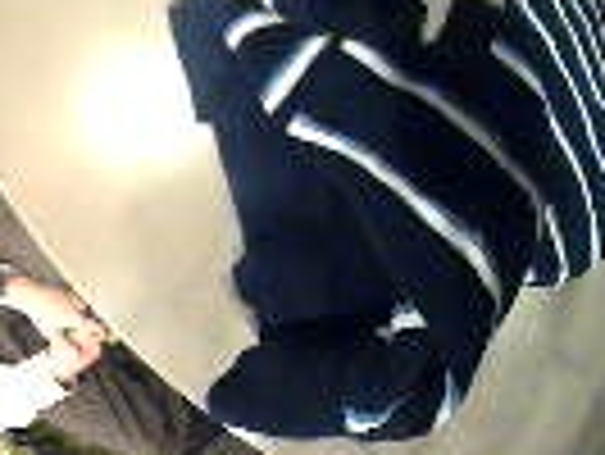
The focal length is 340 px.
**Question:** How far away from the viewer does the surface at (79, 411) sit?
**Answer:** 455 millimeters

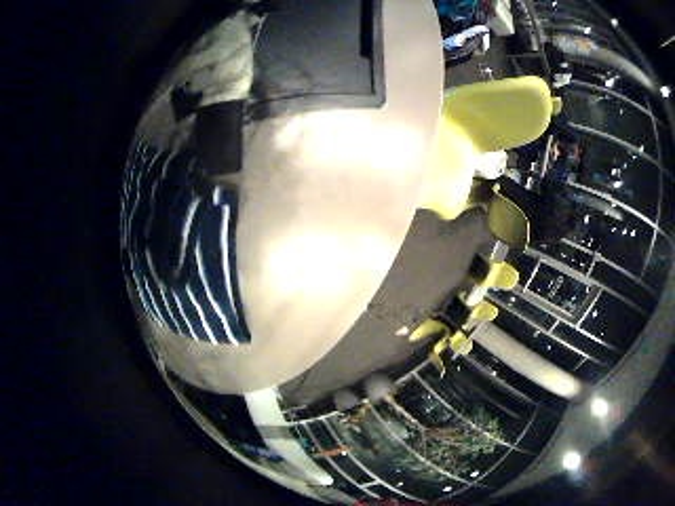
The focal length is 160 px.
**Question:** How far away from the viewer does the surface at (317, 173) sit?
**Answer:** 120 millimeters

